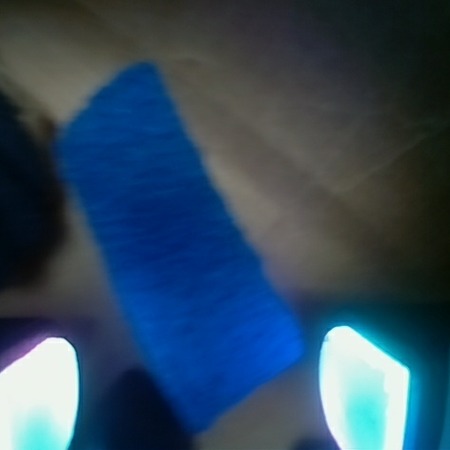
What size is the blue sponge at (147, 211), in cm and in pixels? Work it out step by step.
Physical size ~ 9.4 cm
Edge pixels: (88, 104), (249, 393)
Size in the image = sqrt((249 - 88)**2 + (393 - 104)**2) = 331 px
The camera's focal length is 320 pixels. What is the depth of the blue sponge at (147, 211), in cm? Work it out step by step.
Distance from the camera = focal length * physical size / size in the image = 320 * 9.4 / 331 = 9.1 cm
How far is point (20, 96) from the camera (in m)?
0.087
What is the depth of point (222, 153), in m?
0.090
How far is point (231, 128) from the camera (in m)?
0.090
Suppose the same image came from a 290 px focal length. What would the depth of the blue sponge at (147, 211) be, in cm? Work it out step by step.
Distance from the camera = focal length * physical size / size in the image = 290 * 9.4 / 331 = 8.2 cm
